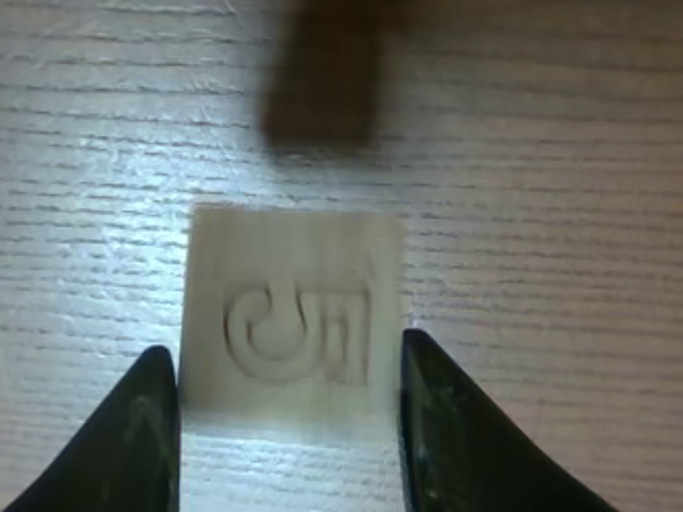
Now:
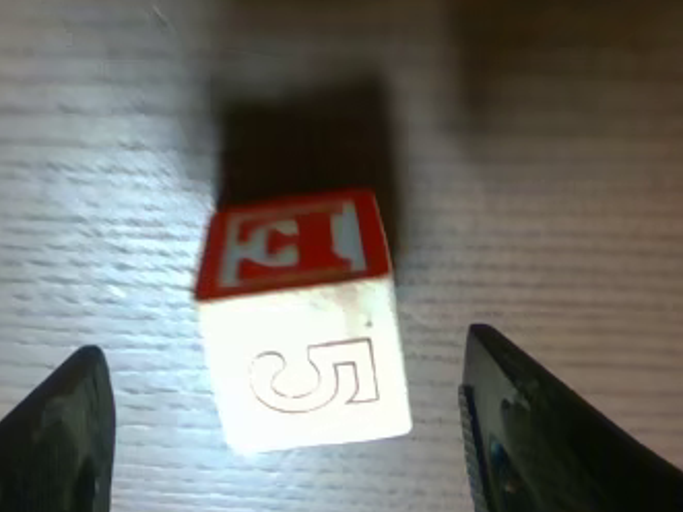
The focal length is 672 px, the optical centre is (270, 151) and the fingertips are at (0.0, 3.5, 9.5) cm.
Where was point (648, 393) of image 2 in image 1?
[657, 358]
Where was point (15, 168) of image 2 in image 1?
[98, 141]
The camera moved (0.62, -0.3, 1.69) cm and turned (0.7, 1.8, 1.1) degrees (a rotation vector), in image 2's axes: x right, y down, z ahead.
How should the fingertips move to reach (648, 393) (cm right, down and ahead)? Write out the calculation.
Same point in image 1: (657, 358)
Lens distortion: small
Without the rotation = (657, 358) rotated by (-0.7, -1.8, -1.1) degrees = (635, 356)
Parallax in y = 356 - 393 = -37 px
Pixels from centre = 356 - 151 = 205 px
Depth = (focal length · move down - pixels from centre · move ahead) / parallax = (672 · (-0.3) - 205 · 1.69) / (-37) = (-201.6 - 346.45) / (-37) = -548.05 / (-37) = 14.8 cm
Right of the camera = (x - centre x) · depth / focal length = (648 - 270) · 14.8 / 672 = 8.3 cm
Down from the camera = (y - centre y) · depth / focal length = (393 - 151) · 14.8 / 672 = 5.3 cm
From the fingertips = (right, down, depth) - fingertips = (8.3, 5.3, 14.8) - (0.0, 3.5, 9.5) = (8.3, 1.8, 5.3) cm
Between the fingers? no
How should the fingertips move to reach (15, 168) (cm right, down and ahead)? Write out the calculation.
Same point in image 1: (98, 141)
Lens distortion: small
Without the rotation = (98, 141) rotated by (-0.7, -1.8, -1.1) degrees = (75, 153)
Parallax in x = 75 - 15 = 60 px
Pixels from centre = 75 - 270 = -195 px
Depth = (focal length · move right - pixels from centre · move ahead) / parallax = (672 · 0.62 - (-195) · 1.69) / 60 = (416.64 - (-329.55)) / 60 = 746.19 / 60 = 12.4 cm
Right of the camera = (x - centre x) · depth / focal length = (15 - 270) · 12.4 / 672 = -4.7 cm
Down from the camera = (y - centre y) · depth / focal length = (168 - 151) · 12.4 / 672 = 0.3 cm
From the fingertips = (right, down, depth) - fingertips = (-4.7, 0.3, 12.4) - (0.0, 3.5, 9.5) = (-4.7, -3.2, 2.9) cm
Between the fingers? no
